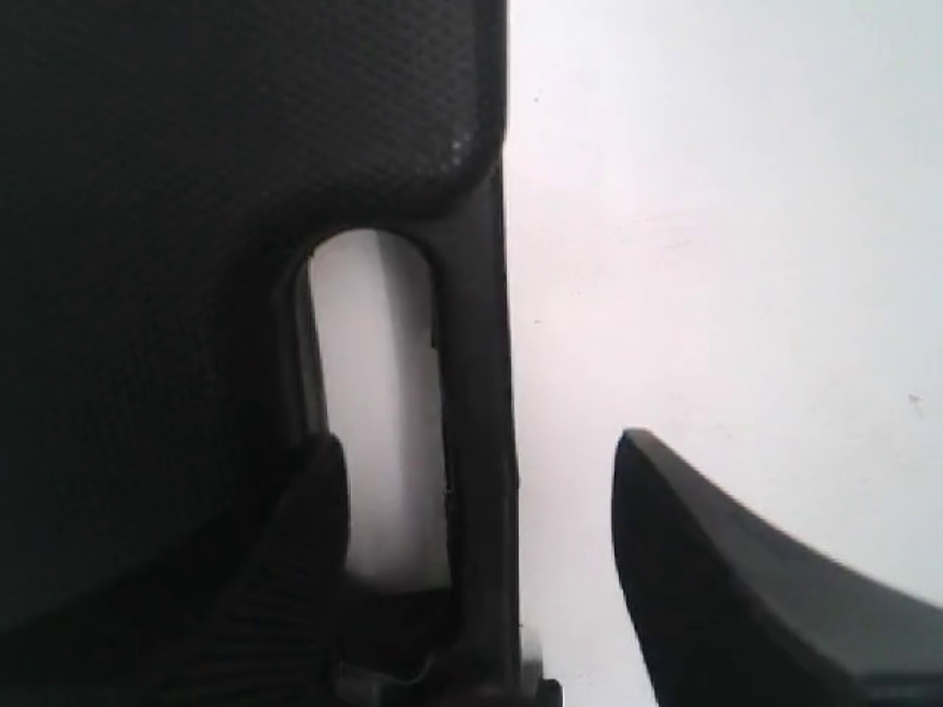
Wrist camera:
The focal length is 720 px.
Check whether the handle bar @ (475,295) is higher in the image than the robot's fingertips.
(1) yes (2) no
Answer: 1
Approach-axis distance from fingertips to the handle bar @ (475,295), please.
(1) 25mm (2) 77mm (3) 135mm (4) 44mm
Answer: 1
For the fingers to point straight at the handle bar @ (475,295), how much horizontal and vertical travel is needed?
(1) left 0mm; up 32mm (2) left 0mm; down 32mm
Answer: 1
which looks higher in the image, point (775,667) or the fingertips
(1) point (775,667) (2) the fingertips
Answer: 2
